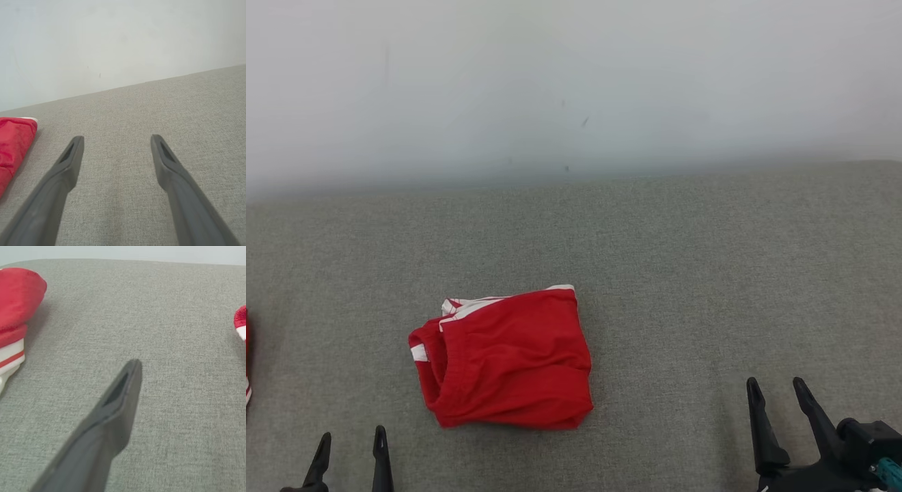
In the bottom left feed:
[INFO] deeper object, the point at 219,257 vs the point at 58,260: The point at 219,257.
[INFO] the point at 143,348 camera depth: 248 millimeters.
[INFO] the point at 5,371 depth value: 235 millimeters.
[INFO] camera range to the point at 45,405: 220 millimeters.
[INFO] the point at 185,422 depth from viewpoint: 186 millimeters.
